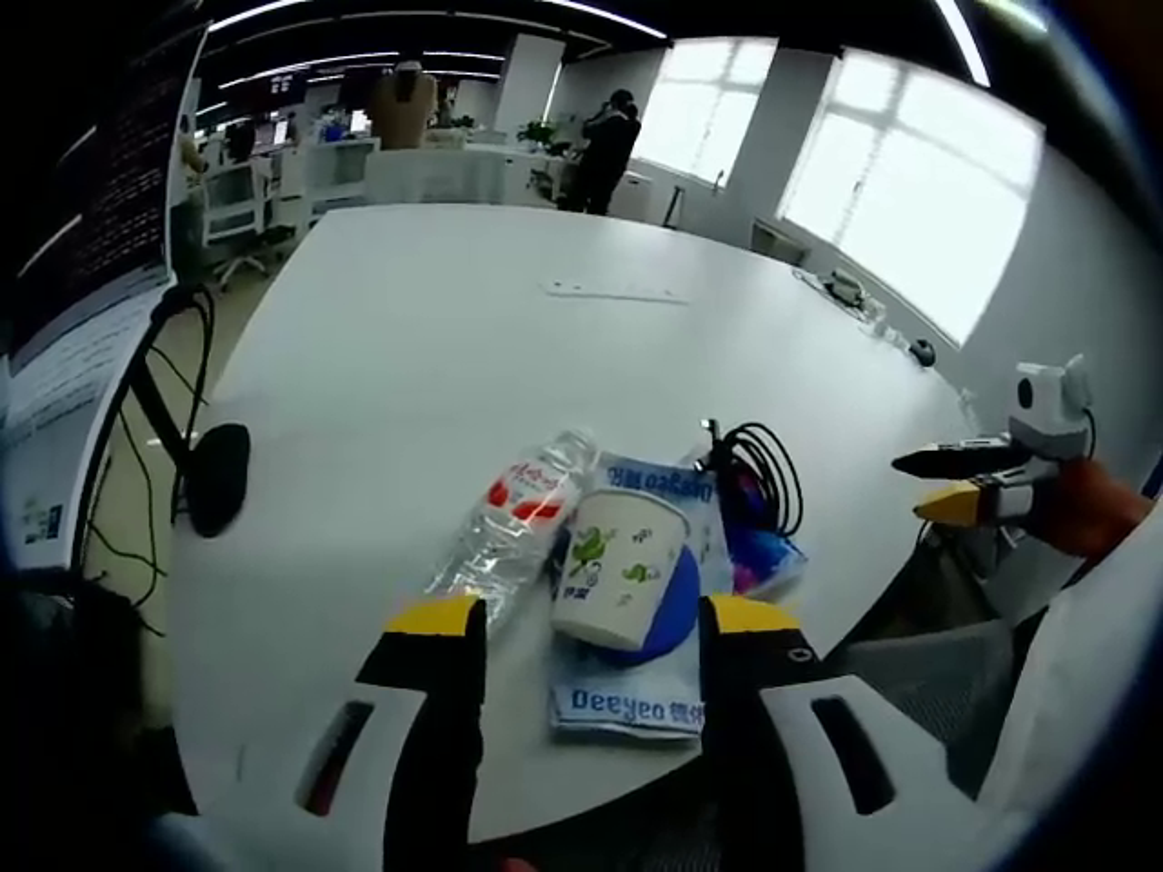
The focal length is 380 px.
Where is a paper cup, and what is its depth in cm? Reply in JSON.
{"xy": [627, 536], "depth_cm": 19.8}
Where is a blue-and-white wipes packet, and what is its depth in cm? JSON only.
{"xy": [651, 700], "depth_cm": 18.5}
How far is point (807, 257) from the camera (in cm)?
226.8
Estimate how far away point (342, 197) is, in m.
1.451
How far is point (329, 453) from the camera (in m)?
0.258
